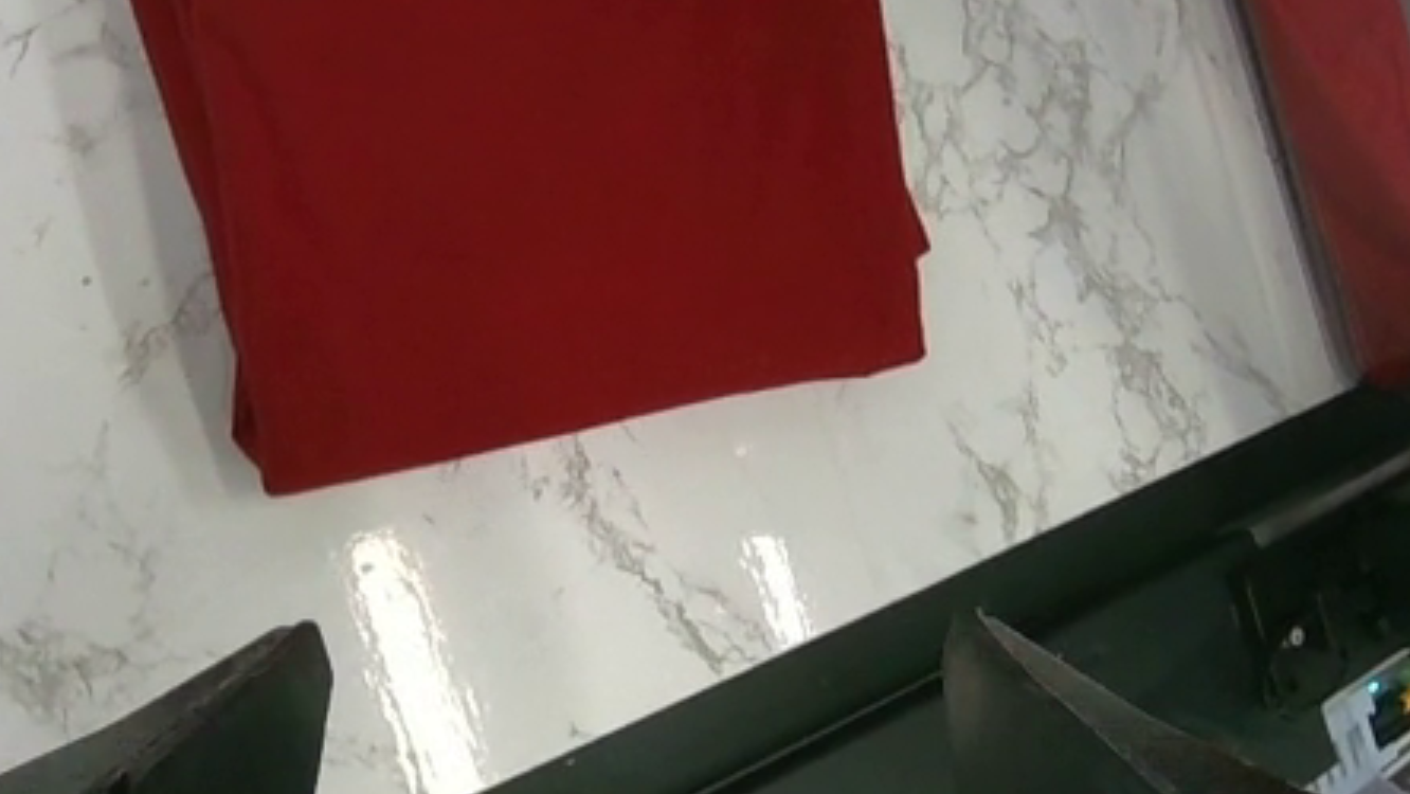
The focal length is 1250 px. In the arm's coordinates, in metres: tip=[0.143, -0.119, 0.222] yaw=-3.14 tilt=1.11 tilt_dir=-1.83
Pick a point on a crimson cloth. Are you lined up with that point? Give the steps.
Crimson cloth: pixel (538, 138)
Where the gripper would land if lowered straight down: (272, 668)
Offset right in the image ≈ 0.065 m
Offset up in the image ≈ 0.157 m
Image right, in the arm's axes = (cos(yaw), sin(yaw)) = (cos(-3.14), sin(-3.14)) = (-1.000, -0.002)
Image up, in the arm's axes = (-sin(yaw), cos(yaw)) = (0.002, -1.000)
Move = offset right · image right + offset up · image up = 0.065 · (-1.000, -0.002) + 0.157 · (0.002, -1.000) = (-0.065, -0.157) m
Goal = tip + move = (0.143, -0.119) + (-0.065, -0.157) = (0.078, -0.276) m
Length of the move = √((-0.065)² + (-0.157)²) = 0.170 m
Lined up (within 0.02 m)? 0.170 ≥ 0.02, so no
